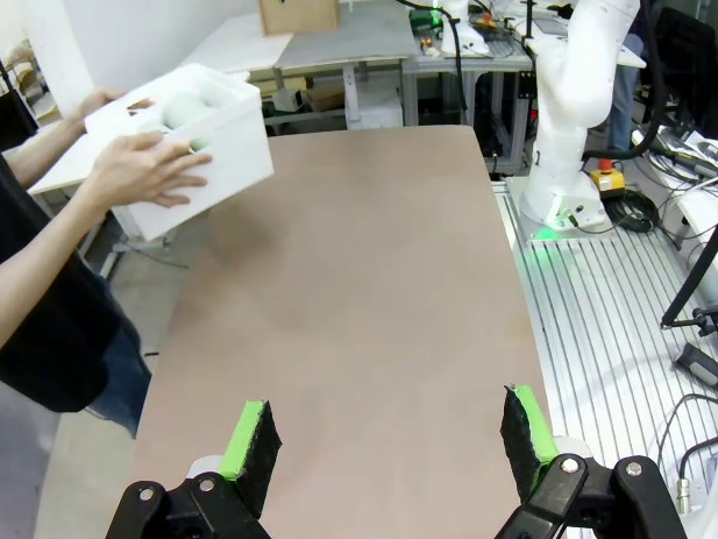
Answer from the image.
depth to pixel 299,101: 220.7 cm
viewer distance to pixel 627,172: 100.8 cm
real distance pixel 585,388 to pixel 196,374: 66.7 cm
which farther pixel 585,388 or pixel 369,534: pixel 585,388
closer one (pixel 196,374, pixel 365,99): pixel 196,374
pixel 15,368 distance from viewpoint: 50.7 cm
pixel 369,534 → pixel 15,368 length: 59.5 cm
